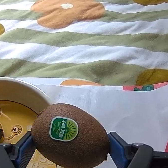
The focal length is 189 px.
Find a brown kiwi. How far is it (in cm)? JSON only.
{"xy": [70, 134], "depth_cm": 11.9}
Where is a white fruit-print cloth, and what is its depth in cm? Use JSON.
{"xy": [130, 107], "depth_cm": 22.7}
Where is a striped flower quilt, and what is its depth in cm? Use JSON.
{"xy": [67, 36], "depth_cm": 59.4}
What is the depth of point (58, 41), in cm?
58.3
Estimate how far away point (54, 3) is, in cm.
70.4
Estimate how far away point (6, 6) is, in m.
0.741
